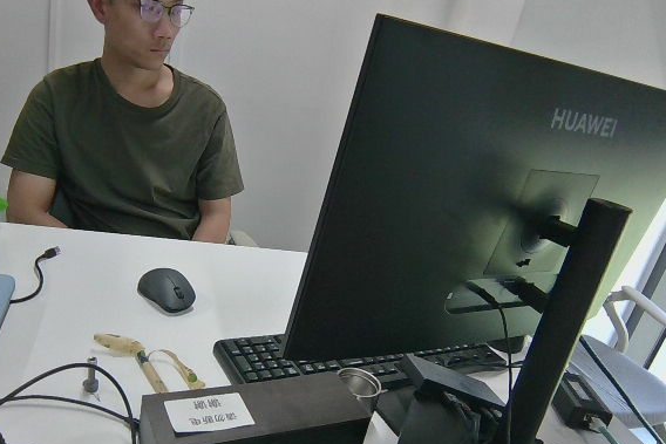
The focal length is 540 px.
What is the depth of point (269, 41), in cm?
212.8
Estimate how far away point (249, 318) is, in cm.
85.1
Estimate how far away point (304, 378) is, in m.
0.621
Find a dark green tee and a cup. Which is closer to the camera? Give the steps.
Dark green tee: pixel (133, 168), depth ≈ 120.7 cm
Cup: pixel (365, 386), depth ≈ 67.6 cm
Compare the depths: 67.6 < 120.7
Closer: cup
